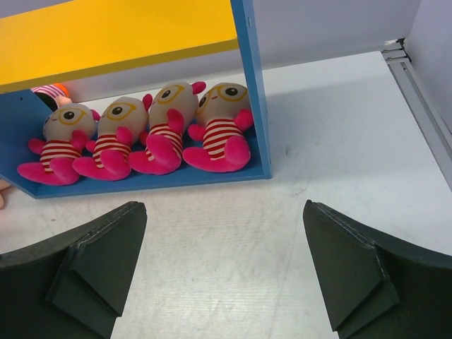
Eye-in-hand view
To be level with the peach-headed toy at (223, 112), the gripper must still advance 31 cm.
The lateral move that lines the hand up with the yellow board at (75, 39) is 19 cm to the left.
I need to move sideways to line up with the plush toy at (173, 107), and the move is 9 cm to the left.
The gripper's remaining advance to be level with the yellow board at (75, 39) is 28 cm.
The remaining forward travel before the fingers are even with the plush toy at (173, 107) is 33 cm.
